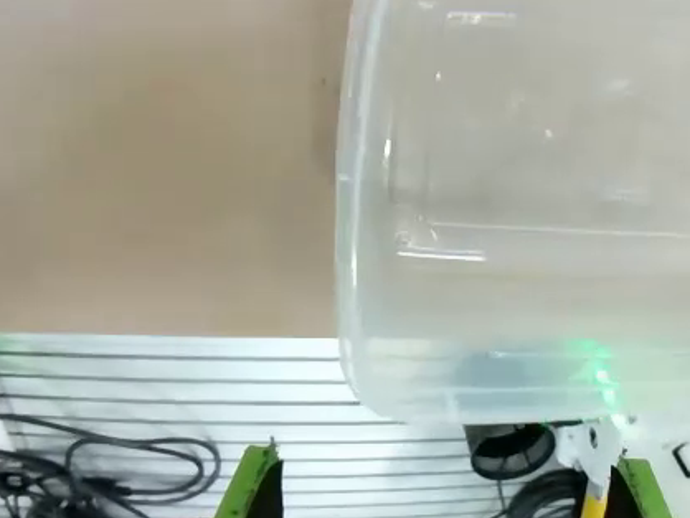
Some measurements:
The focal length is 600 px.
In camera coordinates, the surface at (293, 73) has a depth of 27.4 centimetres.
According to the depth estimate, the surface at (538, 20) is 26.1 centimetres from the camera.
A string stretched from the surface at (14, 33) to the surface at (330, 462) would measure 54.3 centimetres.
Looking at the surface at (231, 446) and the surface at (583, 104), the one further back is the surface at (231, 446).
